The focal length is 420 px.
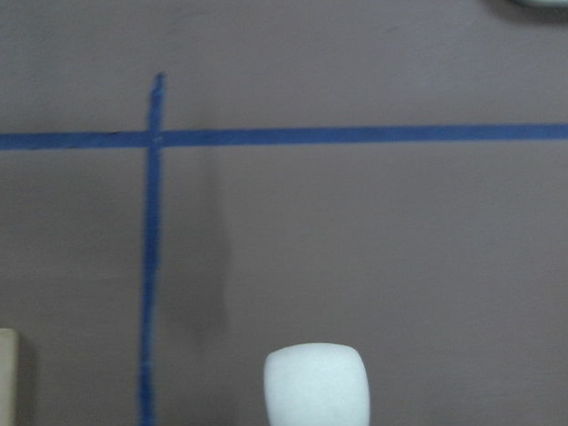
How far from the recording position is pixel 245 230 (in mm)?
260

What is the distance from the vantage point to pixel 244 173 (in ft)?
0.861

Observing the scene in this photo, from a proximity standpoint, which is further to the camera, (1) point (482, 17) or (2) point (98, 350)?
(1) point (482, 17)

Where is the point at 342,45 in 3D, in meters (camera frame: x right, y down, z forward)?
(0.037, -0.106, 0.268)

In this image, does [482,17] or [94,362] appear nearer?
[94,362]

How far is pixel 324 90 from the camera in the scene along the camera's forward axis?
10.47 inches

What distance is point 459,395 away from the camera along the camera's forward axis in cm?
25.7

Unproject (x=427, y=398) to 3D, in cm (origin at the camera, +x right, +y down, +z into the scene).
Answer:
(8.8, 11.3, 25.6)

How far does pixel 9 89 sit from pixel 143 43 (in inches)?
3.40

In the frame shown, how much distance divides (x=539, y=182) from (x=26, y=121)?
0.322 m

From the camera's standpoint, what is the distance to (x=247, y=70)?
0.870 ft

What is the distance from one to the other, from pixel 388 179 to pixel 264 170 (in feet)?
0.252

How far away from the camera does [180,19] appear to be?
265 millimetres

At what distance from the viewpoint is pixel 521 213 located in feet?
0.869

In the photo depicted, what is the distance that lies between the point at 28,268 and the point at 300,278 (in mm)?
164

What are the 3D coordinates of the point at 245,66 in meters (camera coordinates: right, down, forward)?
(-0.024, -0.092, 0.265)

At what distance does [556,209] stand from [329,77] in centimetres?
16.7

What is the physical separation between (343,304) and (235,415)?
93mm

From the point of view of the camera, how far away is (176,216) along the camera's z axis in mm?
259

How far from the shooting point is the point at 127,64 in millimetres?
262
